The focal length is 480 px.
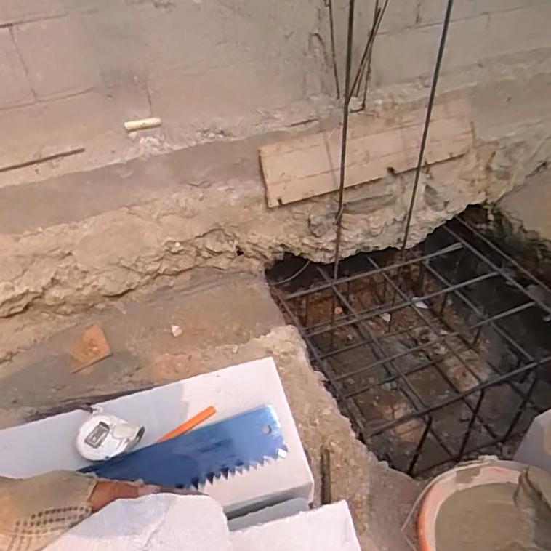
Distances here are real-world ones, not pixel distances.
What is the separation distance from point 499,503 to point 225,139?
1204 millimetres

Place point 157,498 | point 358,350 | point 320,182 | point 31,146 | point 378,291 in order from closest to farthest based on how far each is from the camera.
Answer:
point 157,498
point 31,146
point 320,182
point 358,350
point 378,291

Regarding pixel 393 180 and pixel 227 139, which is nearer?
pixel 227 139

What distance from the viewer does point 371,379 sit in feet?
7.124

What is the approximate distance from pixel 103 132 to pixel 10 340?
701 mm

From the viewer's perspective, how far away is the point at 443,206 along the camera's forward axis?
2025mm

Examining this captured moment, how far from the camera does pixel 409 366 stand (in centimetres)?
221.1

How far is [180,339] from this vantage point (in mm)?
1532

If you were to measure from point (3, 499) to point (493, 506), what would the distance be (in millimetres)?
724

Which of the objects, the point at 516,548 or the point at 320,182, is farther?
the point at 320,182

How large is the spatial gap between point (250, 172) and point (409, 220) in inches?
30.40

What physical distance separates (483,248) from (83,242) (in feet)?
5.506

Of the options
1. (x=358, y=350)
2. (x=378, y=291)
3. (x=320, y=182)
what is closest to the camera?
(x=320, y=182)

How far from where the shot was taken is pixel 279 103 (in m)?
1.655

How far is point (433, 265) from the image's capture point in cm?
232.4

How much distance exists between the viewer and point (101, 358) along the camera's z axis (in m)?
1.488

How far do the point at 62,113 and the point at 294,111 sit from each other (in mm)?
727

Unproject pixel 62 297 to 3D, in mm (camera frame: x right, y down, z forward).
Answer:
(-661, 69, 1506)

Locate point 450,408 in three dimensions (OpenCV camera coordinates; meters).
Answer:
(0.732, 0.555, 2.030)

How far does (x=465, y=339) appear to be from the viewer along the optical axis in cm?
236.3

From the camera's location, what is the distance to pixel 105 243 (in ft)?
4.847

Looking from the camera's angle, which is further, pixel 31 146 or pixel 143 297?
pixel 143 297

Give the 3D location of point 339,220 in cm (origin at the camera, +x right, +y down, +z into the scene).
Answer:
(23.7, -20.4, 180.3)
